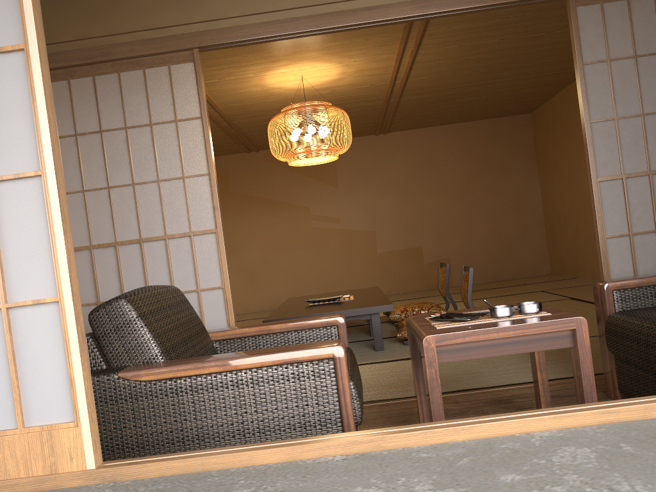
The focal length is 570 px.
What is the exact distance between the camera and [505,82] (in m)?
6.68

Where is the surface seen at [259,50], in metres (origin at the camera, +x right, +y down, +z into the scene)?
(-0.56, -1.68, 4.60)

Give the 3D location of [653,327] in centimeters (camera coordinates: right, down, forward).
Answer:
(118, 26, 207)

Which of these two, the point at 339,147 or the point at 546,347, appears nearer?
the point at 546,347

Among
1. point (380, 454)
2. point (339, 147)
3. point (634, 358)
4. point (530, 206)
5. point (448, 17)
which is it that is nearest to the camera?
point (380, 454)

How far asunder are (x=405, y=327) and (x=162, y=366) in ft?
9.62

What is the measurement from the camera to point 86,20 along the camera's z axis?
299 cm

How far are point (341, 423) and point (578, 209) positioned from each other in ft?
21.7

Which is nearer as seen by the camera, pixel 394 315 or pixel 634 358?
pixel 634 358

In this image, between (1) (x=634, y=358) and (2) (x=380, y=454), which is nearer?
(2) (x=380, y=454)

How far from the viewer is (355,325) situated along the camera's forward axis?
593cm

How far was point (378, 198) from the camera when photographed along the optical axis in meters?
8.82

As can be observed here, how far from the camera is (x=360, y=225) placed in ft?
29.0

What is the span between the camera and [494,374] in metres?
3.22

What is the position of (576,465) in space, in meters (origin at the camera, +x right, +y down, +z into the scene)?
(0.45, 0.38, 1.04)

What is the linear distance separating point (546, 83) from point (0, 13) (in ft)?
19.7

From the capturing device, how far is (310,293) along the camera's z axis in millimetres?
8876

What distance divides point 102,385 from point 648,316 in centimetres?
198

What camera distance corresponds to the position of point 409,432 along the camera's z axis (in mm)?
1243

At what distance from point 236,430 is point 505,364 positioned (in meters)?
2.13

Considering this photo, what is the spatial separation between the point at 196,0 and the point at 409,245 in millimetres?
6269

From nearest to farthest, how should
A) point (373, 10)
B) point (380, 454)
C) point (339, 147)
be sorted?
point (380, 454)
point (373, 10)
point (339, 147)

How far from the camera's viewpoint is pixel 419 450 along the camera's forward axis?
1210 mm
